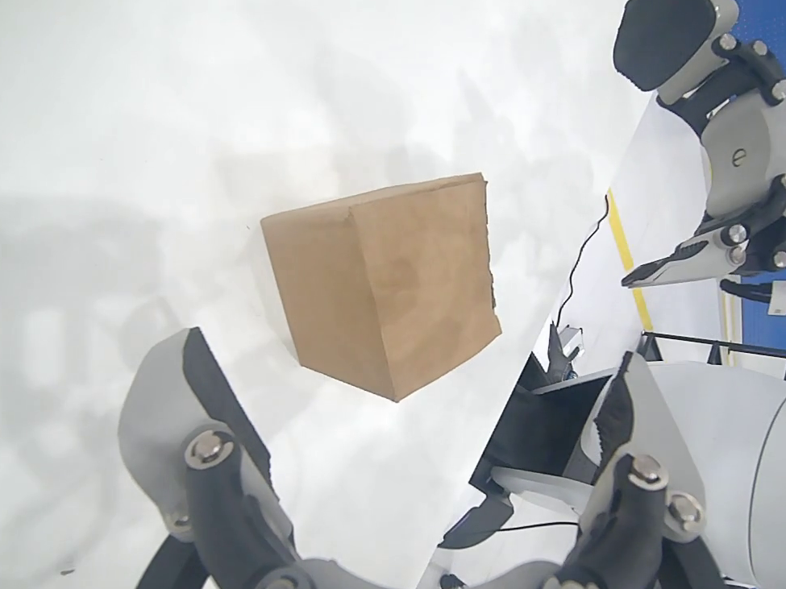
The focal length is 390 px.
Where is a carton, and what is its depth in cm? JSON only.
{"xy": [384, 281], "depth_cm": 14.6}
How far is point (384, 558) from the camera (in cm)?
29.1
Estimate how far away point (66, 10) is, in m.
0.123
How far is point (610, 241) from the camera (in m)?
1.849
